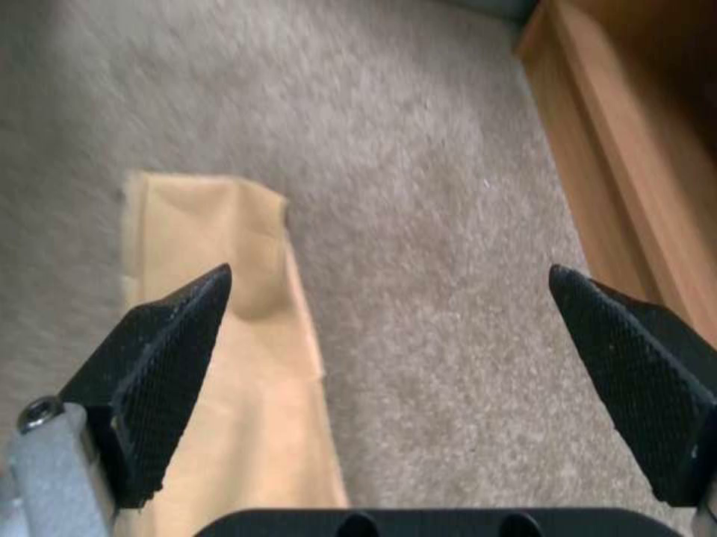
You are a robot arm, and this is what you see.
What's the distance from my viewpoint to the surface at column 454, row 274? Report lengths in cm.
31.2
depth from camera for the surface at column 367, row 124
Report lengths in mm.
342
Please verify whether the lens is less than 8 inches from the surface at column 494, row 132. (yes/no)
No
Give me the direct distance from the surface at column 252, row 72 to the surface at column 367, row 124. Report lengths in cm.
10.7
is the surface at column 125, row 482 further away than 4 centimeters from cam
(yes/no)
Yes
